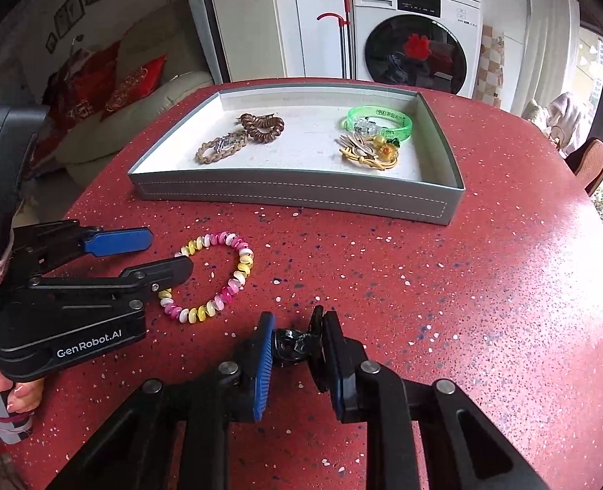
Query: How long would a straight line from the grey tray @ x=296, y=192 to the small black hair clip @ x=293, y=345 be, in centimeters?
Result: Approximately 11.0 centimeters.
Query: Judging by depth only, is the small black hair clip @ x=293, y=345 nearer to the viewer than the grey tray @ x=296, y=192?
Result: Yep
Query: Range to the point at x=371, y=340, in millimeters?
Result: Roughly 128 millimeters from the viewpoint.
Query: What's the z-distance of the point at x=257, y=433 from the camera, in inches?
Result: It's roughly 4.0 inches from the lens.
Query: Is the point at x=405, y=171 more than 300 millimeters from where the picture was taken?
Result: Nope
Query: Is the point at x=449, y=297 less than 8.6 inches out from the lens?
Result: Yep
